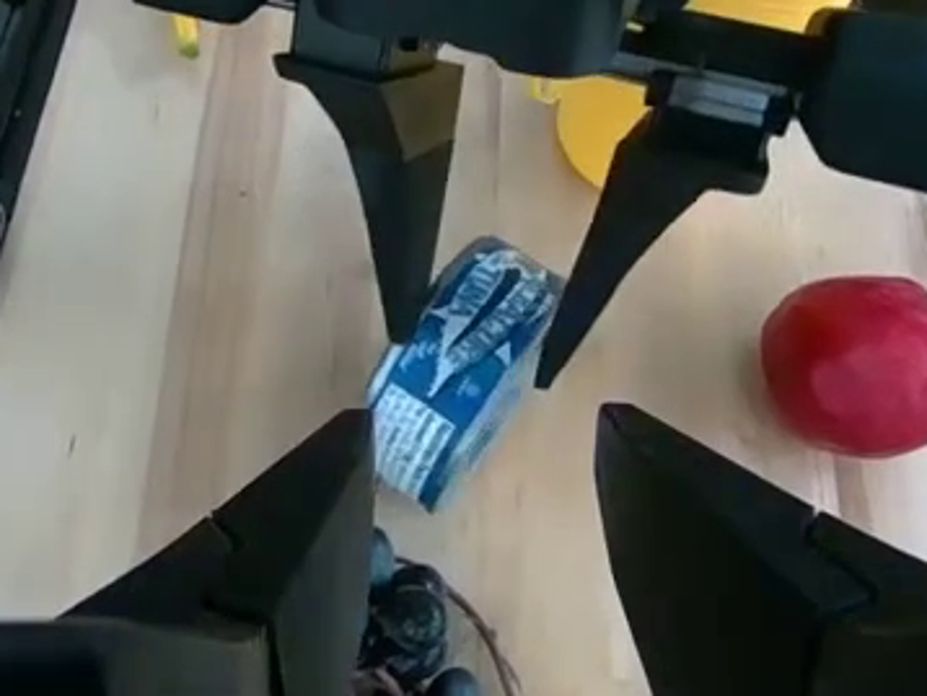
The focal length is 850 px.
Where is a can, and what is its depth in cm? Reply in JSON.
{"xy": [467, 376], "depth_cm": 23.0}
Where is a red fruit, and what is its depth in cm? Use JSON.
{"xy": [863, 363], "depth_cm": 27.0}
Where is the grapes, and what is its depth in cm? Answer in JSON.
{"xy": [425, 684], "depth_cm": 24.9}
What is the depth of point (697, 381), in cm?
32.3
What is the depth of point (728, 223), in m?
0.353
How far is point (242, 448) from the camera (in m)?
0.295
